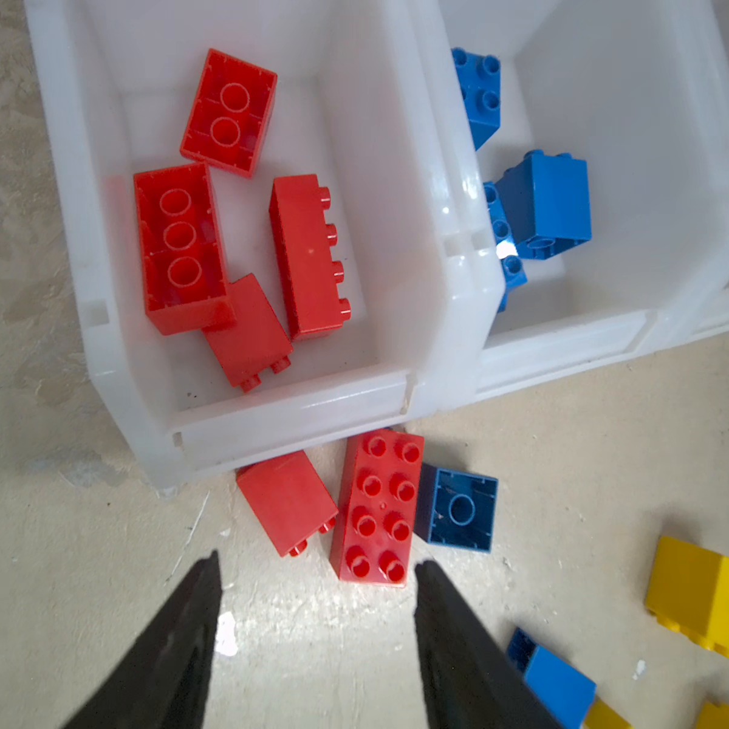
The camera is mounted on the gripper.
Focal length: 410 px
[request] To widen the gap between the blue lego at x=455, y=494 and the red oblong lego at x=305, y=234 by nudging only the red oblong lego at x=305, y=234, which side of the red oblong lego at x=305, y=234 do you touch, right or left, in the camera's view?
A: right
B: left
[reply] A
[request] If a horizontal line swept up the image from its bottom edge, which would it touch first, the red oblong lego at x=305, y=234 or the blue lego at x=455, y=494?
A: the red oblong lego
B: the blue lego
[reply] B
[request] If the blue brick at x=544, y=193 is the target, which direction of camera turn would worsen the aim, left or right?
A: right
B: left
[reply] B
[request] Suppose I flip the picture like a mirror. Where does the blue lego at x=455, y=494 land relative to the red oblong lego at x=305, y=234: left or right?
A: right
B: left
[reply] B
